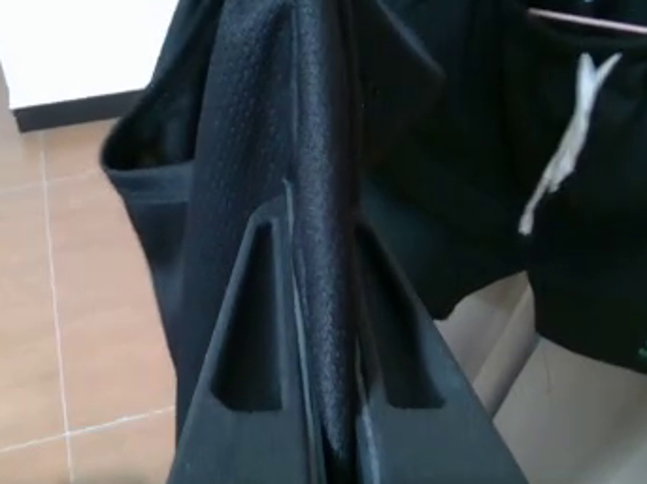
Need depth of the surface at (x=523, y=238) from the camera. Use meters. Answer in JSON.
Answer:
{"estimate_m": 0.591}
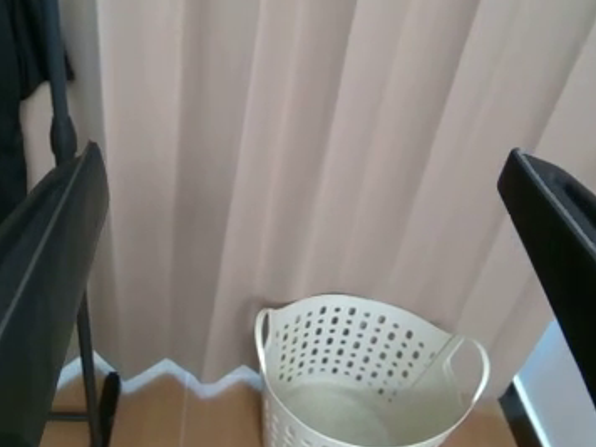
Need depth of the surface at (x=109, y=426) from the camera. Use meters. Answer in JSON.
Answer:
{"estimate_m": 1.178}
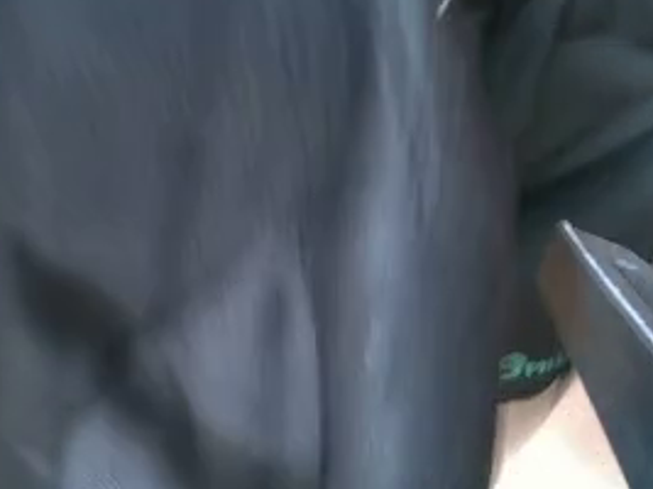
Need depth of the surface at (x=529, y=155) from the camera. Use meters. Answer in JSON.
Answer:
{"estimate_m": 0.564}
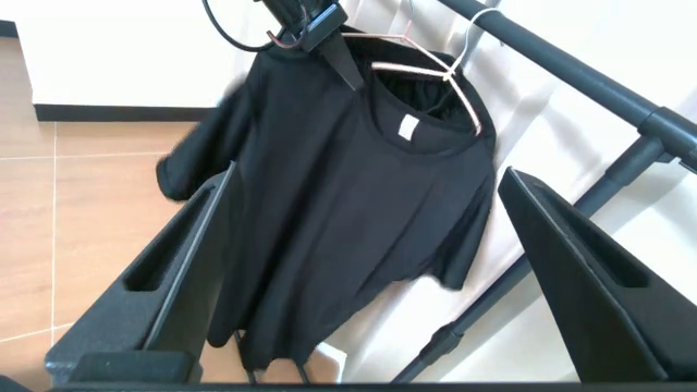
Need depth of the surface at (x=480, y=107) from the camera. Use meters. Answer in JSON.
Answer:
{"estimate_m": 0.546}
